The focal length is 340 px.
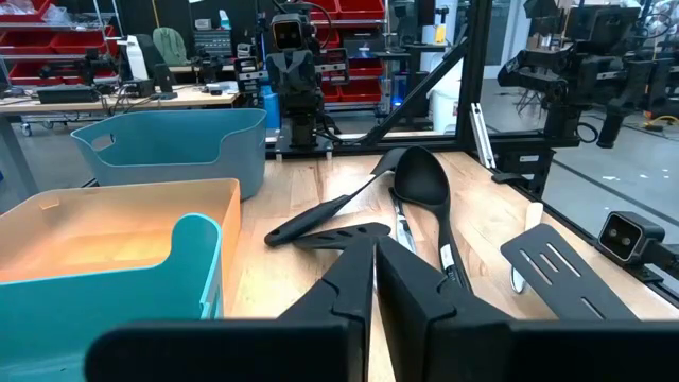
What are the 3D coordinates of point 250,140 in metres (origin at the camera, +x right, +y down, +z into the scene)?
(-0.145, -0.086, 0.546)

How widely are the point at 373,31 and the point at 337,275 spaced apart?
4236 millimetres

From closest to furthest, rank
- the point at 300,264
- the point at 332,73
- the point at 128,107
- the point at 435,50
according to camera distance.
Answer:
the point at 300,264
the point at 332,73
the point at 128,107
the point at 435,50

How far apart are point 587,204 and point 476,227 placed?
8.612 feet

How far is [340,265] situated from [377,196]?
513 mm

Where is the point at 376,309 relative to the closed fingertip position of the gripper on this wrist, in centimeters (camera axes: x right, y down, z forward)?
(2.4, 9.6, 23.3)

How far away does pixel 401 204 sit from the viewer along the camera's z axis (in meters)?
0.55

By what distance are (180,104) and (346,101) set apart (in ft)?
8.98

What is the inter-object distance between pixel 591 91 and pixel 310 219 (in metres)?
0.69

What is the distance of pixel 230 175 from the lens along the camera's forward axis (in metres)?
0.54

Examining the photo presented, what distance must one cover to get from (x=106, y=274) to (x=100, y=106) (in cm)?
211.7

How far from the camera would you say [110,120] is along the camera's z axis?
0.59 meters

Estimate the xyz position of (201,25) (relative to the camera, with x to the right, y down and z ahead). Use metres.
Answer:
(-1.775, -2.117, 4.277)

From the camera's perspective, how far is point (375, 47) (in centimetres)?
390.0

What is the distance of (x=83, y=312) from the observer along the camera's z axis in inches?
11.26

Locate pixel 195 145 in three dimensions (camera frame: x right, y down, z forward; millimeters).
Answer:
(-285, -94, 665)

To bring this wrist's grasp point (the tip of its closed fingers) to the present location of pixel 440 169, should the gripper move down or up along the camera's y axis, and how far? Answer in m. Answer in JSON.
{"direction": "up", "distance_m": 0.059}

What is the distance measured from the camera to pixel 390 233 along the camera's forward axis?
478 millimetres

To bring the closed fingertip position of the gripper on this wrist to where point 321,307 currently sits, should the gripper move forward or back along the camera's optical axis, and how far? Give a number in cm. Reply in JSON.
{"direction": "back", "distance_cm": 4.7}

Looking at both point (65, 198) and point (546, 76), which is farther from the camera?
point (546, 76)

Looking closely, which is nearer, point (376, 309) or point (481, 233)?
point (376, 309)

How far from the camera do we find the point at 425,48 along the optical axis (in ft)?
11.74

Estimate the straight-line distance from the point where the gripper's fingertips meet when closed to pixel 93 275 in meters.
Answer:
0.28

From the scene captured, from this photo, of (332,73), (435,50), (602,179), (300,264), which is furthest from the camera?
(435,50)

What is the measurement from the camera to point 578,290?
319mm

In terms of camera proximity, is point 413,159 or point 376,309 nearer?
point 376,309

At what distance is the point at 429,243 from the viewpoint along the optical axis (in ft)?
1.49
